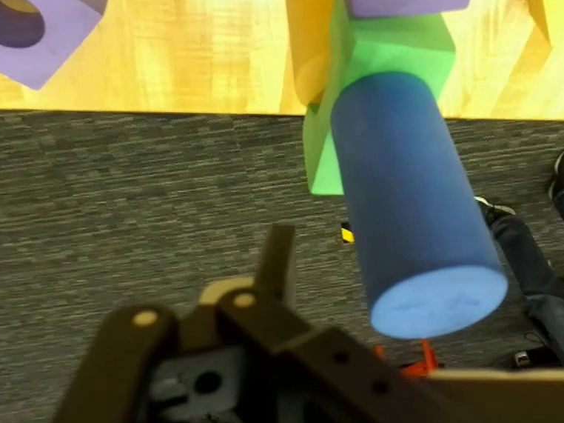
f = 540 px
<question>narrower than 67 mm, the blue cylinder?</question>
<answer>Yes.</answer>
<question>How long is the blue cylinder in reality?</question>
<answer>85 mm.</answer>
<question>Depth reading at the blue cylinder?</question>
<answer>139 mm.</answer>
